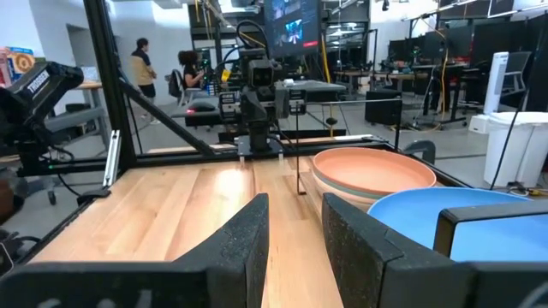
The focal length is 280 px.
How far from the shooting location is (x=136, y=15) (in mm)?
4202

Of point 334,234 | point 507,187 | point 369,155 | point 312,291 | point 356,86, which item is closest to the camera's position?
point 334,234

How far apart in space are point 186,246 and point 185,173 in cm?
31.7

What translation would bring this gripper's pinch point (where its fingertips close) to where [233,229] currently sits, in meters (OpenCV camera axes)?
(-0.021, 0.002, -0.033)

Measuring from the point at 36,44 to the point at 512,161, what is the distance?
5.249 m

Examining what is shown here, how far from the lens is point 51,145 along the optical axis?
0.726 metres

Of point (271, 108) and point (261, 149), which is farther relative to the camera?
point (261, 149)

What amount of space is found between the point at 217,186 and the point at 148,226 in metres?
0.176

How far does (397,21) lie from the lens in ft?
15.550

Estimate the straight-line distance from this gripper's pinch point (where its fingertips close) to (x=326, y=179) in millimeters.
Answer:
306

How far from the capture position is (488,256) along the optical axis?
0.280 meters

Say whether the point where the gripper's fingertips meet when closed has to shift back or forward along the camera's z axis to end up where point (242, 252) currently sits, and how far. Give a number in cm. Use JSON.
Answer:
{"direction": "back", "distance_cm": 4.5}

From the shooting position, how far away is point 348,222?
83mm

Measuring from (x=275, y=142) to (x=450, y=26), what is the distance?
473.7cm

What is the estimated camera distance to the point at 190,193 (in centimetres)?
58.6

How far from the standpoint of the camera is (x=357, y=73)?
4736 millimetres

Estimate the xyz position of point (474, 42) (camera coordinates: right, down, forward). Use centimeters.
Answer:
(263.6, -147.7, 360.5)

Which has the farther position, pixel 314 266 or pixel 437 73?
pixel 437 73

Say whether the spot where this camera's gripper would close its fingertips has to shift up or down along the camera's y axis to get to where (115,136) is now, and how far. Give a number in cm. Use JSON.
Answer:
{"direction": "up", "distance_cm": 6.7}

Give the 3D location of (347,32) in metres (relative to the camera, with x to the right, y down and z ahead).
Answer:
(1.322, -2.175, 4.927)

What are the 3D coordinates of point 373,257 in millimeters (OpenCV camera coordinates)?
(25, 25, 68)

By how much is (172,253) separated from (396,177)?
36.5 centimetres

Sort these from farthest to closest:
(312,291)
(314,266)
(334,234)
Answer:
(314,266)
(312,291)
(334,234)

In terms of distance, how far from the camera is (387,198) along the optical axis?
0.331 meters

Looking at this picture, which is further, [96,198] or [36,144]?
[36,144]

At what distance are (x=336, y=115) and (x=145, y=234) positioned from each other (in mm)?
1236

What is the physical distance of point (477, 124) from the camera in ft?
11.940
